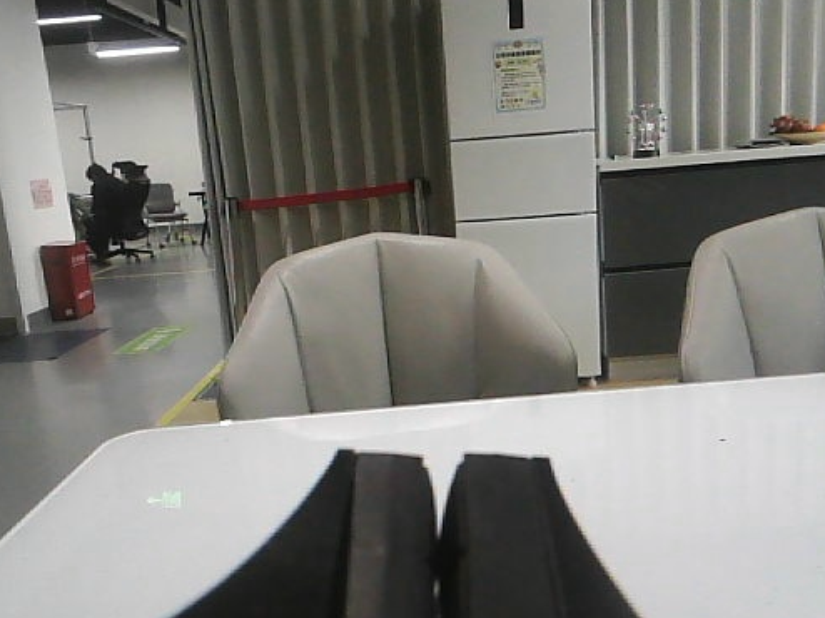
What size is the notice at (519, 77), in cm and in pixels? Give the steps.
Physical size: about 25.7 cm
Endpoints: (518, 41), (521, 109)
Apparent size = sqrt((521 - 518)^2 + (109 - 41)^2) = 68 px
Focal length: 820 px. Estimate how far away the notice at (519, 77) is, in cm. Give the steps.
Depth = focal length * physical size / apparent size = 820 * 25.7 / 68 = 309.9 cm
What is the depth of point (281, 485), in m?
0.73
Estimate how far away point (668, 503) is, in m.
0.64
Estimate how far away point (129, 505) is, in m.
0.72
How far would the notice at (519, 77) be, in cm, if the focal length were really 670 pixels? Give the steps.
Depth = focal length * physical size / apparent size = 670 * 25.7 / 68 = 253.2 cm
